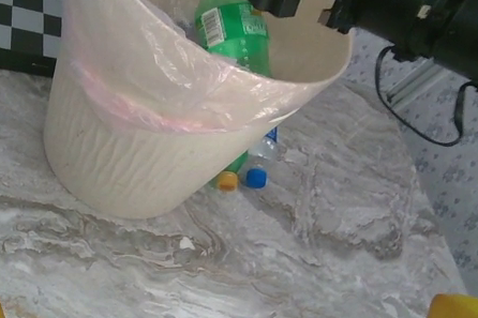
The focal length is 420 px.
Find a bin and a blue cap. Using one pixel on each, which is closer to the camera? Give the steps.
Bin: at (151, 114), depth ≈ 33.5 cm
Blue cap: at (256, 178), depth ≈ 63.0 cm
Depths: 33.5 < 63.0
Answer: bin
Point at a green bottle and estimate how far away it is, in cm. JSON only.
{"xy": [232, 28], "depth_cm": 35.6}
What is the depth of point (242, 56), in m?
0.358
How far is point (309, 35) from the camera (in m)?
0.460
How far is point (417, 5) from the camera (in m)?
0.245
